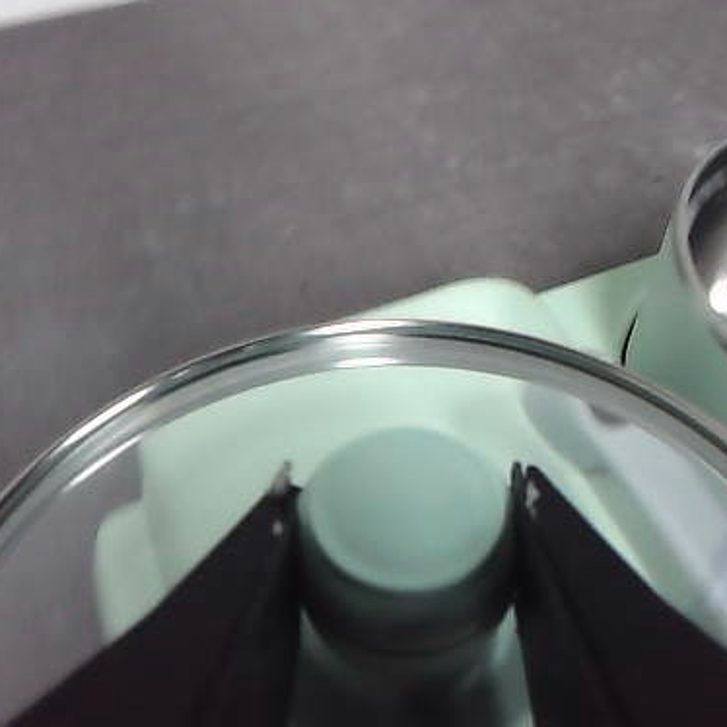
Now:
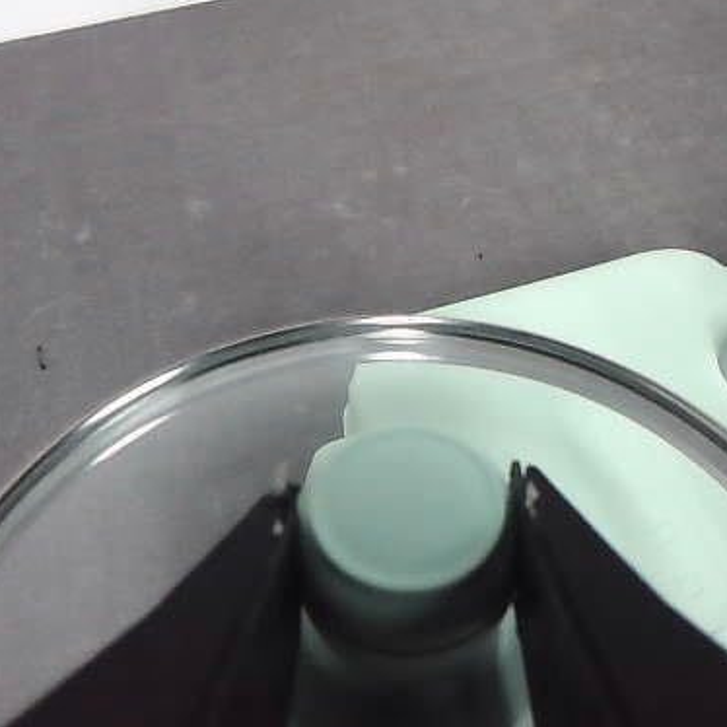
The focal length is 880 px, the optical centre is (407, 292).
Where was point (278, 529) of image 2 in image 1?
on the gripper
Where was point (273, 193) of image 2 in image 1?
[77, 230]
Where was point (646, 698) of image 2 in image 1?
on the gripper
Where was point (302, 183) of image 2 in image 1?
[110, 218]
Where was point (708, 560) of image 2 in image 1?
hidden
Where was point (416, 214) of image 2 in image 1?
[236, 247]
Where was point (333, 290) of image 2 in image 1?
[143, 334]
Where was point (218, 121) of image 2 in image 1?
[16, 152]
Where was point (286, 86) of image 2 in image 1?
[94, 113]
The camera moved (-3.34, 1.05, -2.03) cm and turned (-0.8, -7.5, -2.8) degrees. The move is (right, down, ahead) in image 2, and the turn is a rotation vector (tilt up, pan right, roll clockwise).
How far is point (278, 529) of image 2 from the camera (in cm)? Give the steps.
Same point in image 1: it moves with the camera, so can't triangulate
Depth: about 10.2 cm
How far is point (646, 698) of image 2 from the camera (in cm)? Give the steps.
Same point in image 1: it moves with the camera, so can't triangulate
Depth: about 7.1 cm
